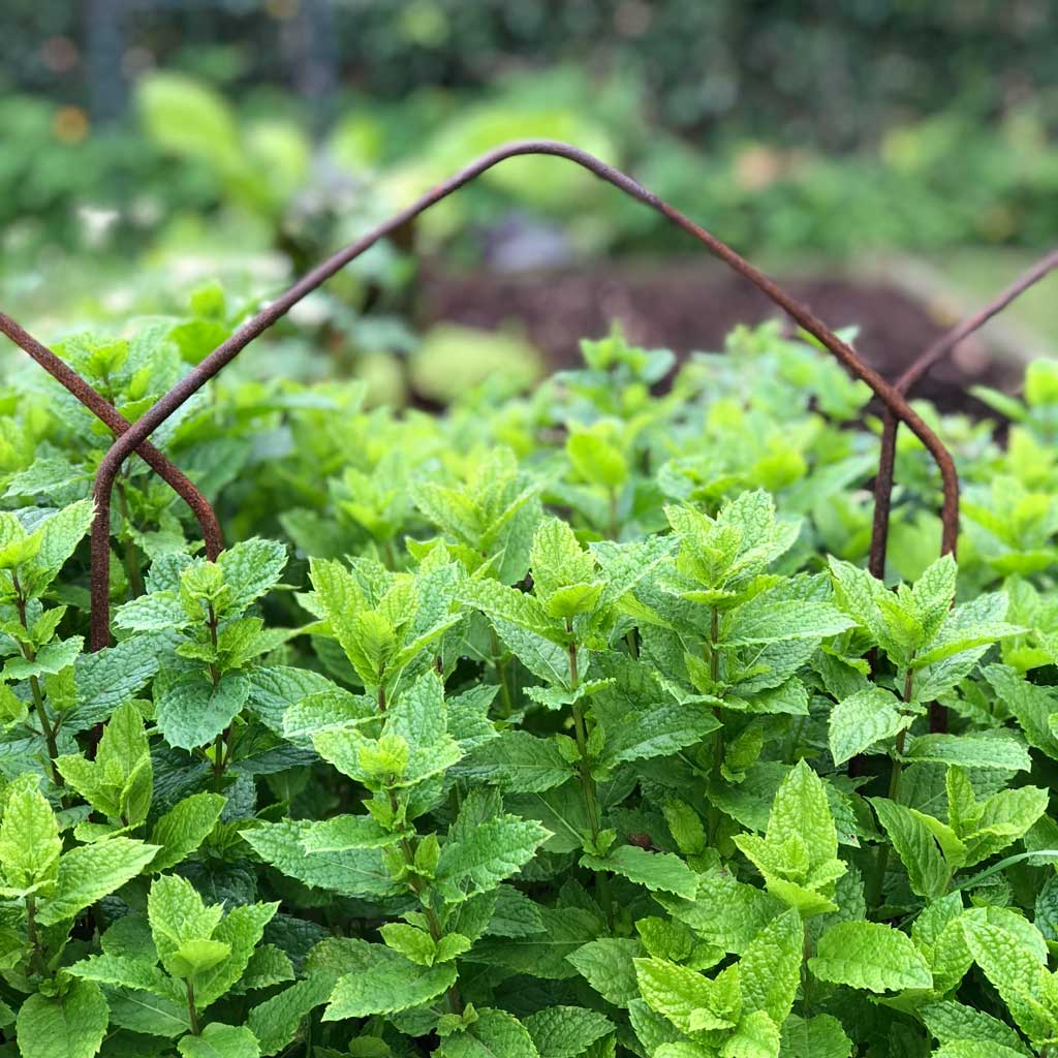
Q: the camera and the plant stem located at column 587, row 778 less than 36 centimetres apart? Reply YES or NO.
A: NO
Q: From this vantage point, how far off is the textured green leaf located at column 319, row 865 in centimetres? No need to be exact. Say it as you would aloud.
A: Fifty-six centimetres
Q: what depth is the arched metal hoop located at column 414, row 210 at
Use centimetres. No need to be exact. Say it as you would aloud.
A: Sixty-five centimetres
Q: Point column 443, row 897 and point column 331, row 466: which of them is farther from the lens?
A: Point column 331, row 466
